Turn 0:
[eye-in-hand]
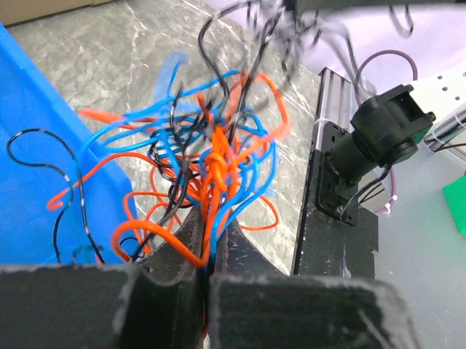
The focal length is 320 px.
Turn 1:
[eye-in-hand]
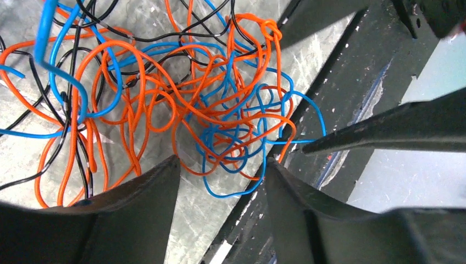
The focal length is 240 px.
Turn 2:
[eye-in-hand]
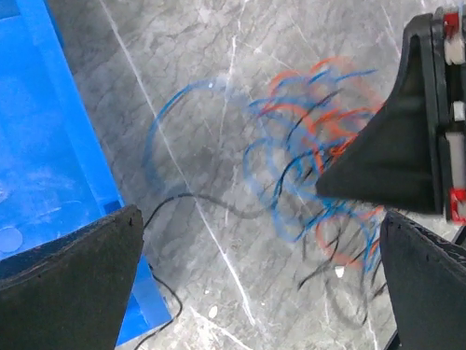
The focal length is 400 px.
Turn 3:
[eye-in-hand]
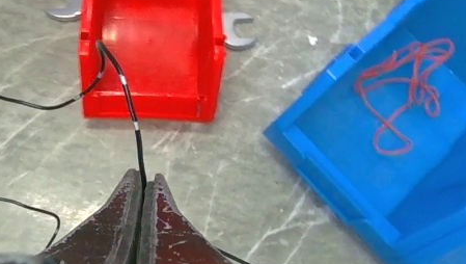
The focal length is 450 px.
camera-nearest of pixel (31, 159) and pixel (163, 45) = pixel (31, 159)
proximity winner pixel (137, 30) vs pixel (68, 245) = pixel (68, 245)
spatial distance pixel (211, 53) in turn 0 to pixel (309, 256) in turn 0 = 36.1 centimeters
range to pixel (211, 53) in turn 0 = 52.9 centimeters
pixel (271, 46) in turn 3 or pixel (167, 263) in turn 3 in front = pixel (167, 263) in turn 3
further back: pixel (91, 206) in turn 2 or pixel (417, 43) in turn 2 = pixel (91, 206) in turn 2
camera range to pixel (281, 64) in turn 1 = 18.5 centimeters
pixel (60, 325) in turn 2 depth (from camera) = 9.7 centimeters
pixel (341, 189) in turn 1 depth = 24.8 centimeters
